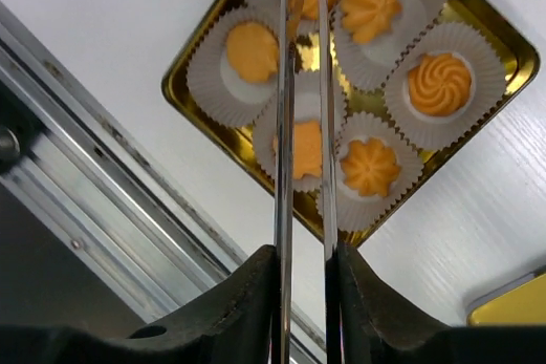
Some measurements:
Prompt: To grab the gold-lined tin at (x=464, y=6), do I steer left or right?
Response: right

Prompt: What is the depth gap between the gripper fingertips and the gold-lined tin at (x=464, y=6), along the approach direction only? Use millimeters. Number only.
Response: 160

